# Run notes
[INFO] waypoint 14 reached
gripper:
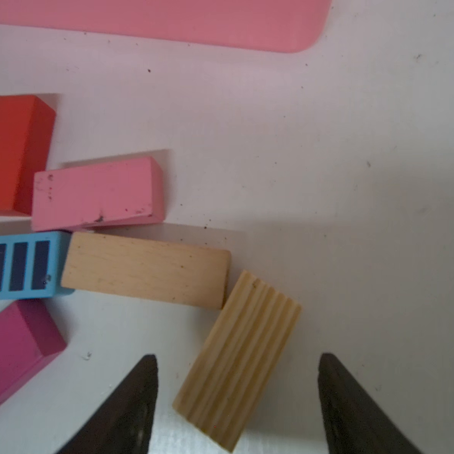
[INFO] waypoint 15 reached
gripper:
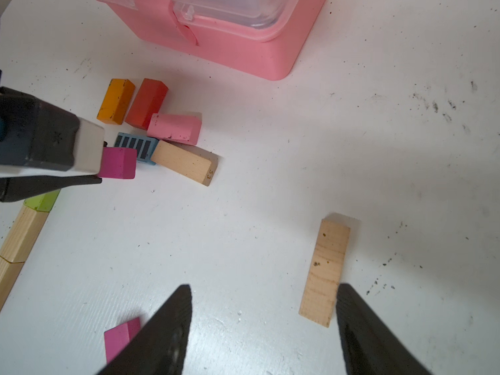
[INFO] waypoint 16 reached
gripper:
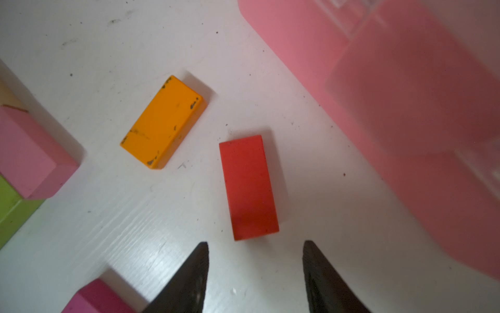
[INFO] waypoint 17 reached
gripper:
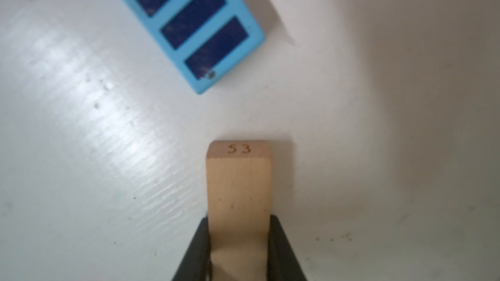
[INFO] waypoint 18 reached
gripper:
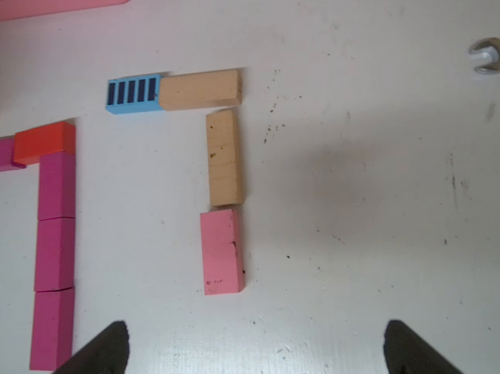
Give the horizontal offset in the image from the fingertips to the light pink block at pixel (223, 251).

left by 2.4 centimetres

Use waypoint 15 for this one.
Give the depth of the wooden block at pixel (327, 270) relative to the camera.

18.9 centimetres

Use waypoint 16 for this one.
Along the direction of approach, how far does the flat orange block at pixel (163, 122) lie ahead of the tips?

5.5 centimetres

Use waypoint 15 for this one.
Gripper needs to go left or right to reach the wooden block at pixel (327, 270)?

right

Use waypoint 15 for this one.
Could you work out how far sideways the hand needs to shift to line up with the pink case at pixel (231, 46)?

left by 3.3 centimetres

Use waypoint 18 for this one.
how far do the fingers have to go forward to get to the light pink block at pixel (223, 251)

10.2 centimetres

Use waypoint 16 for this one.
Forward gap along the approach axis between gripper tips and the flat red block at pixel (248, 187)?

3.1 centimetres

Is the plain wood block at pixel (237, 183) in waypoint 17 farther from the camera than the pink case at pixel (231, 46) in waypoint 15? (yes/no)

no

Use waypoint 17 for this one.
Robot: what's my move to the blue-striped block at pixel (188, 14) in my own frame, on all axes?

left by 1.4 centimetres / up by 8.7 centimetres / forward by 0.4 centimetres

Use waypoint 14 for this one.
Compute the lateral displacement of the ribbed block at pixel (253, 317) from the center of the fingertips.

right by 0.8 centimetres

